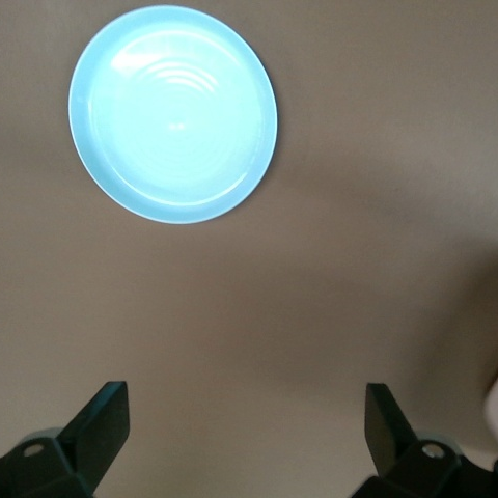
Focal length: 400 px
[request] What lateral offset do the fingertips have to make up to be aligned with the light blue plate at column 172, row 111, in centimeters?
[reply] left: 8.1 centimeters
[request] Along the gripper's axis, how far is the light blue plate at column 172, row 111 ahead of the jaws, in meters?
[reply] 0.219 meters
